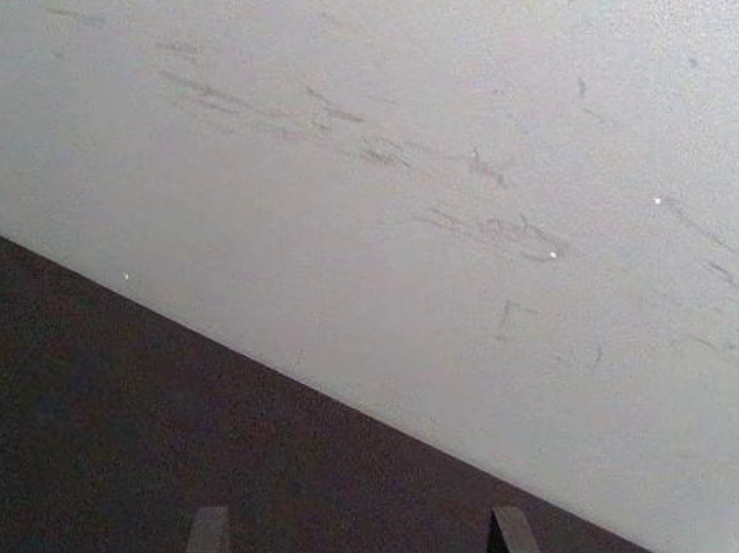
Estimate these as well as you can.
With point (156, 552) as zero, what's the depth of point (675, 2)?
About 2.3 inches further away.
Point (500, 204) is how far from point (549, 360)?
I'd say 4.1 inches.
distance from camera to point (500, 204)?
Around 15.4 inches.
